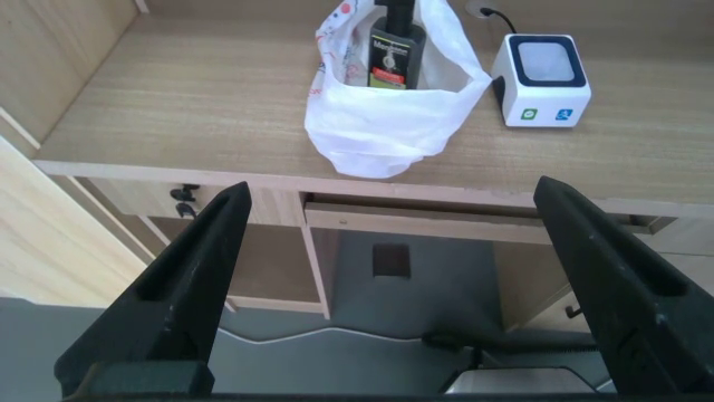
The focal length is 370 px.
[INFO] the drawer near column 423, row 218 / the bag near column 385, row 123 distance: 7.7 in
[INFO] the spot at column 275, row 183 camera distance: 16.8 in
[INFO] Euclidean distance the spot at column 562, row 88 to the spot at column 104, row 290: 39.0 in
[INFO] depth at the spot at column 632, row 83: 21.0 in
[INFO] more distant of the bag near column 385, row 123 / the spot at column 567, row 220: the bag near column 385, row 123
[INFO] camera depth of the drawer near column 423, row 218: 20.1 in
